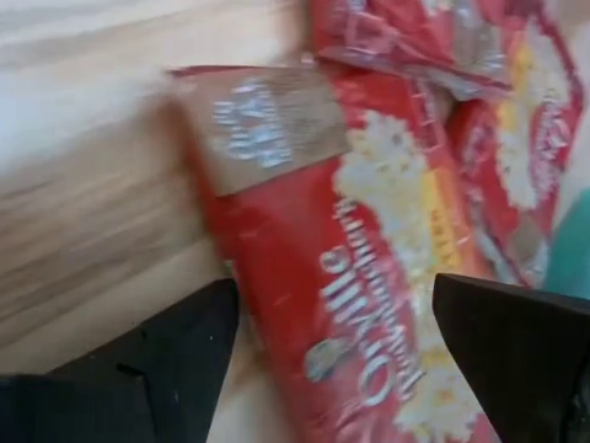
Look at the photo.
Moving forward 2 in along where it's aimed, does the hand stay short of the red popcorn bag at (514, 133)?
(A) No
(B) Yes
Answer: (B)
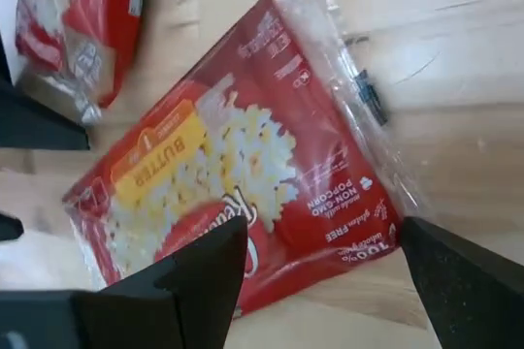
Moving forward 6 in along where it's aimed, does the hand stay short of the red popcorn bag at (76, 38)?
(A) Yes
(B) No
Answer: (B)
